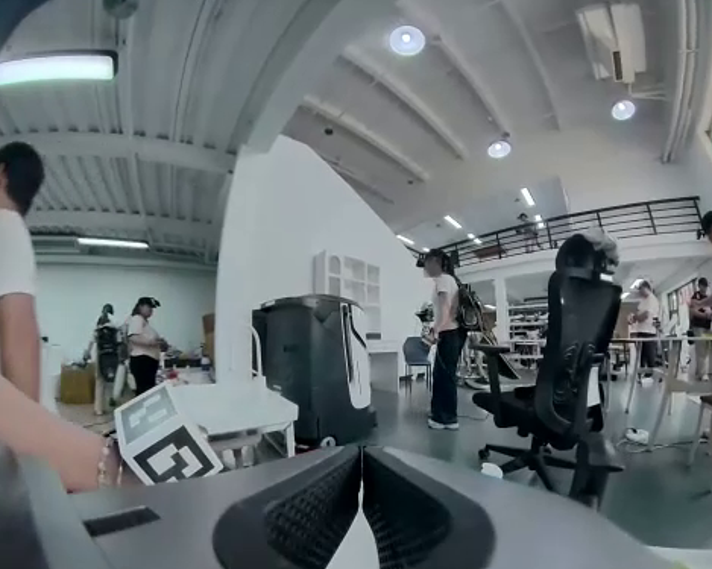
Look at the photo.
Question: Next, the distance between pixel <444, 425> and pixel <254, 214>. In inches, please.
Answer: roughly 89.7 in

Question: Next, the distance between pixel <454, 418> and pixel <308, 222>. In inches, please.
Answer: roughly 107.3 in

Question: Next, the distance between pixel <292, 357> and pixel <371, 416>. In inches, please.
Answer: roughly 31.4 in

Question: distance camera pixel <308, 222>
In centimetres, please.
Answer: roughly 293.2 cm

